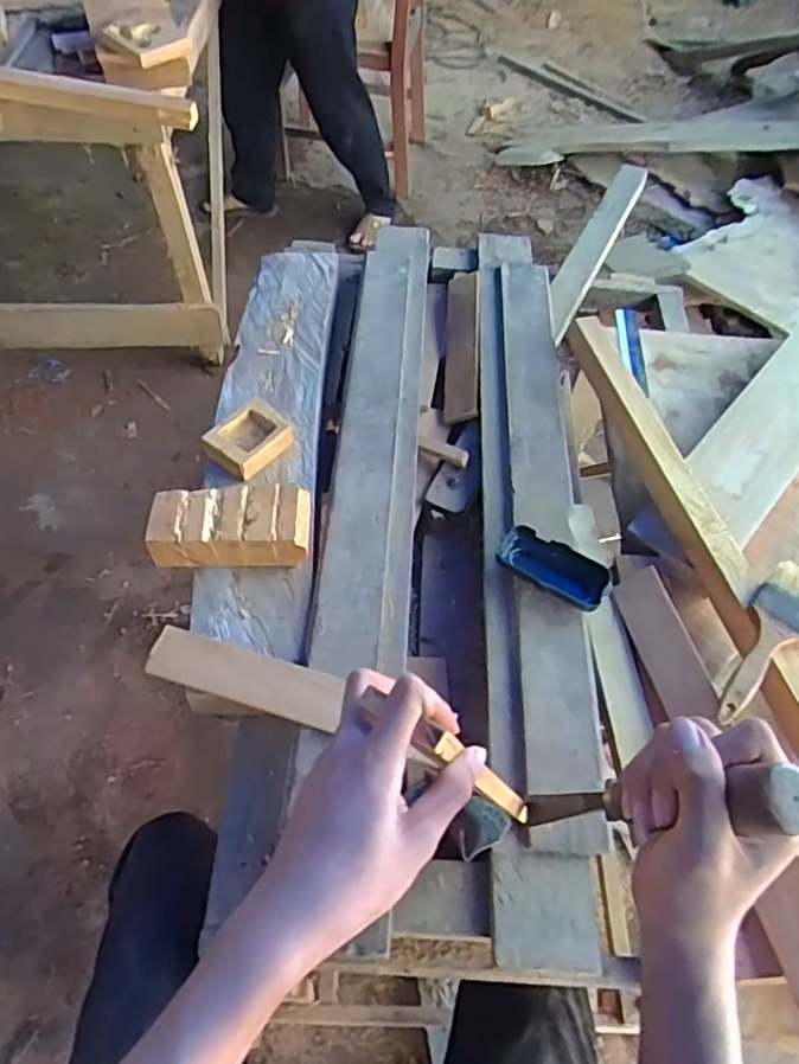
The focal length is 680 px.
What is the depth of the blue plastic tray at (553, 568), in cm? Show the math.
Opposite edges: (503, 540), (604, 593)
Actual span ≈ 11.6 cm
Apparent span = √((604 − 503)² + (593 − 540)²) = 114 px
Depth = focal length × actual span / apparent span = 680 × 11.6 / 114 = 69.2 cm
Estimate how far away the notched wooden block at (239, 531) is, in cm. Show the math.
Opposite edges: (146, 527), (312, 525)
Actual span ≈ 16.7 cm
Apparent span = √((312 − 146)² + (527 − 525)²) = 166 px
Depth = focal length × actual span / apparent span = 680 × 16.7 / 166 = 68.4 cm
